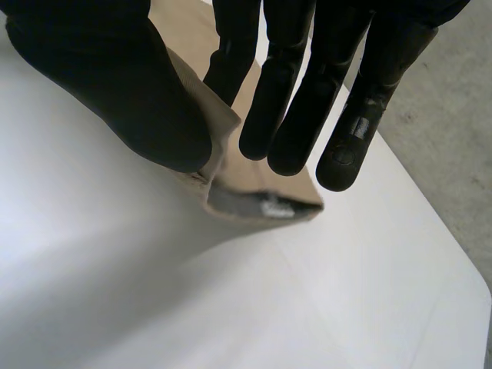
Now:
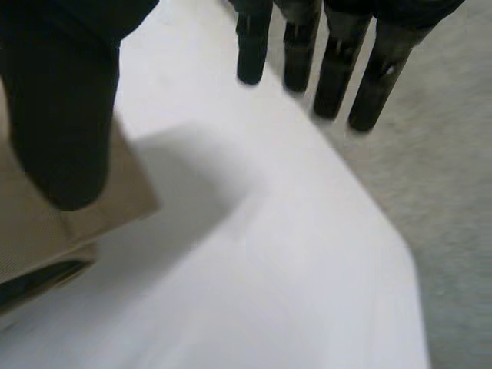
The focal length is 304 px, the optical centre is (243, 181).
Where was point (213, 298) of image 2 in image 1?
[337, 266]
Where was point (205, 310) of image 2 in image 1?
[334, 269]
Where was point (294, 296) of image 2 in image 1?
[378, 281]
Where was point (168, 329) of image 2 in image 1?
[319, 271]
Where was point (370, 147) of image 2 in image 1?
[455, 197]
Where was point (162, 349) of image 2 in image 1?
[318, 277]
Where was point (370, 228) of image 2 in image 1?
[447, 261]
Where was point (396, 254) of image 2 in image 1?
[472, 287]
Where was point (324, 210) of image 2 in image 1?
[406, 238]
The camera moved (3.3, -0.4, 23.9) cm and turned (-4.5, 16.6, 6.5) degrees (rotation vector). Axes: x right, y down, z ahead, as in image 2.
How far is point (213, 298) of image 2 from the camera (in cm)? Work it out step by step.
Same point in image 1: (337, 266)
Lens distortion: small
Without the rotation = (337, 266) rotated by (4.5, -16.6, -6.5) degrees = (252, 232)
Shift in y = 232 - 298 = -66 px
Pixels from centre = 232 - 181 = 51 px
Depth = (focal length * move down - pixels from centre * move ahead) / shift = (304 * (-0.4) - 51 * 23.9) / (-66) = (-121.6 - 1218.9) / (-66) = -1340.5 / (-66) = 20.3 cm
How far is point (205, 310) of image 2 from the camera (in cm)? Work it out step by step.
Same point in image 1: (334, 269)
Lens distortion: small
Without the rotation = (334, 269) rotated by (4.5, -16.6, -6.5) degrees = (250, 235)
Shift in y = 235 - 310 = -75 px
Pixels from centre = 235 - 181 = 54 px
Depth = (focal length * move down - pixels from centre * move ahead) / shift = (304 * (-0.4) - 54 * 23.9) / (-75) = (-121.6 - 1290.6) / (-75) = -1412.2 / (-75) = 18.8 cm
